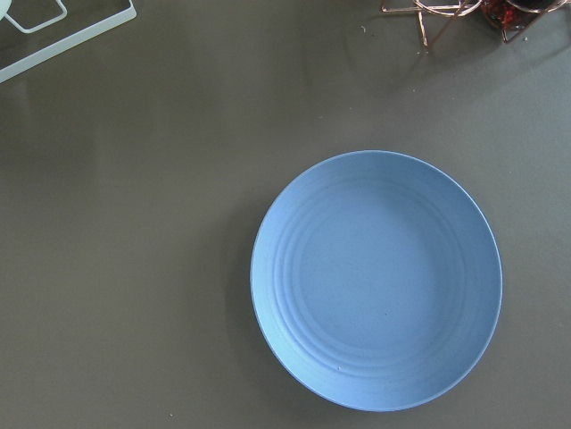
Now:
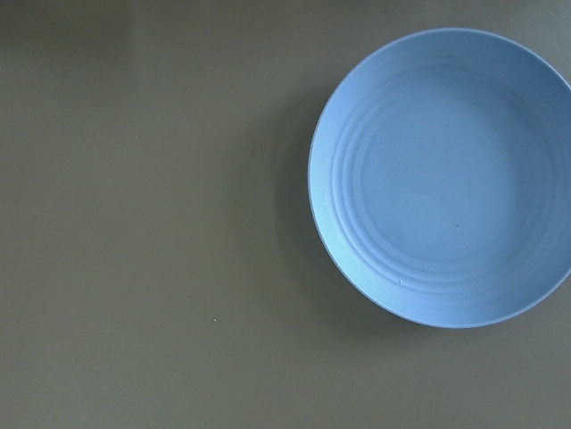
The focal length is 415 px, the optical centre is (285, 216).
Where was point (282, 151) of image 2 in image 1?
[229, 254]
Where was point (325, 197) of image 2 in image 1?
[267, 295]
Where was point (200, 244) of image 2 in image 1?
[156, 343]
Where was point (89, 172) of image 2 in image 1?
[53, 281]
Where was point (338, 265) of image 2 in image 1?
[281, 359]
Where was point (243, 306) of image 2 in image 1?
[196, 399]
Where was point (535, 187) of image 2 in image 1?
[450, 276]
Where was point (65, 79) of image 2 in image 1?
[34, 198]
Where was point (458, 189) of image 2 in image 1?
[384, 282]
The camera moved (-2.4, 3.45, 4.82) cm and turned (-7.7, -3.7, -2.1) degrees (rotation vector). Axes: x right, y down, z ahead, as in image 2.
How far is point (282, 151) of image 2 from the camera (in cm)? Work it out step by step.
Same point in image 1: (229, 254)
Lens distortion: small
With the camera's turn undone = (229, 254) rotated by (7.7, 3.7, 2.1) degrees = (256, 196)
Parallax in y = 196 − 151 = 45 px
Pixels from centre = 196 − 216 = -20 px
Depth = (focal length × move down − pixels from centre × move ahead) / parallax = (415 × 3.45 − (-20) × 4.82) / 45 = (1431.75 − (-96.4)) / 45 = 1528.15 / 45 = 34.0 cm
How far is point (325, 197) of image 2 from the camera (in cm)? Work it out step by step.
Same point in image 1: (267, 295)
Lens distortion: small
With the camera's turn undone = (267, 295) rotated by (7.7, 3.7, 2.1) degrees = (292, 238)
Parallax in y = 238 − 197 = 41 px
Pixels from centre = 238 − 216 = 22 px
Depth = (focal length × move down − pixels from centre × move ahead) / parallax = (415 × 3.45 − 22 × 4.82) / 41 = (1431.75 − 106.04) / 41 = 1325.71 / 41 = 32.3 cm
